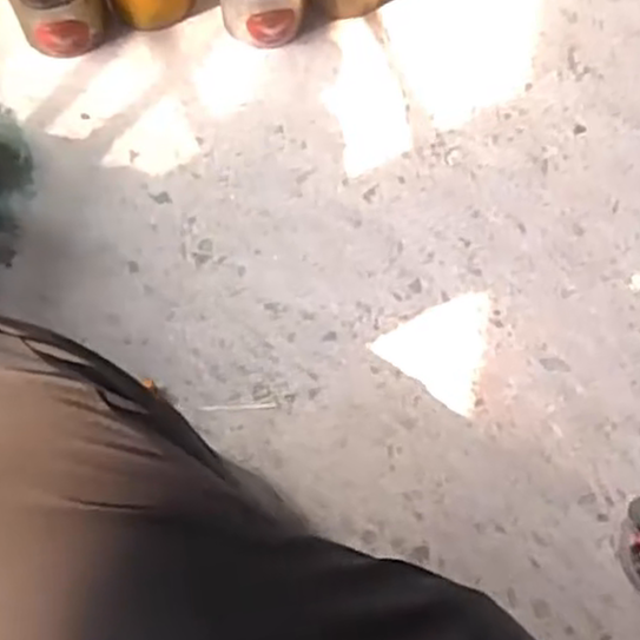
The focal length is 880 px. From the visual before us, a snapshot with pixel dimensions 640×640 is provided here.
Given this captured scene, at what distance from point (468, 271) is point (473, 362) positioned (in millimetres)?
90

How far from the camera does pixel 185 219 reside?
2.762 feet

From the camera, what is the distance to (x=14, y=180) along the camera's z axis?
2.778 feet

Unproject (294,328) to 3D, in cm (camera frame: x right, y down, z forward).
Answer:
(-2.4, 0.7, 81.6)

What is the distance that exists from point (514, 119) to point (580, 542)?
417 millimetres

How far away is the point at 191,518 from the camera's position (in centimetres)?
33.2

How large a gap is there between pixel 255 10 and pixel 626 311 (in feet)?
1.52

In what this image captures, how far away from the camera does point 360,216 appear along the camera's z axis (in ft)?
2.80

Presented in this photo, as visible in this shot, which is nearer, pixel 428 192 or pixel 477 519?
pixel 477 519

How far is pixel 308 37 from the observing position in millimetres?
905

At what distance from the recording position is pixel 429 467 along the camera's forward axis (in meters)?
0.79

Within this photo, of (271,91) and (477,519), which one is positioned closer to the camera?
(477,519)

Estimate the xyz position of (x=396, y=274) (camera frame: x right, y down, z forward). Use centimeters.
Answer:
(7.3, -4.4, 83.9)

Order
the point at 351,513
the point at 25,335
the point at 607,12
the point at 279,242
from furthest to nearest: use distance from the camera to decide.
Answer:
the point at 607,12
the point at 279,242
the point at 351,513
the point at 25,335

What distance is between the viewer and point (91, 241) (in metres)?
0.83

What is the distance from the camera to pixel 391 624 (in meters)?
0.36

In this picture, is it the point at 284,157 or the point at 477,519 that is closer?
the point at 477,519

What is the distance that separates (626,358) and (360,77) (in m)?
0.38

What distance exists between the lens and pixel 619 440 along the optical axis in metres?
0.79

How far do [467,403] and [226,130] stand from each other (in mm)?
357

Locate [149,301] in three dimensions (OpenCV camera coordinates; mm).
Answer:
(-158, -18, 811)

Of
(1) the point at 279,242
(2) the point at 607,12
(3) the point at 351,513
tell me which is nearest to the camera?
(3) the point at 351,513

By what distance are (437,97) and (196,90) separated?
24.8cm
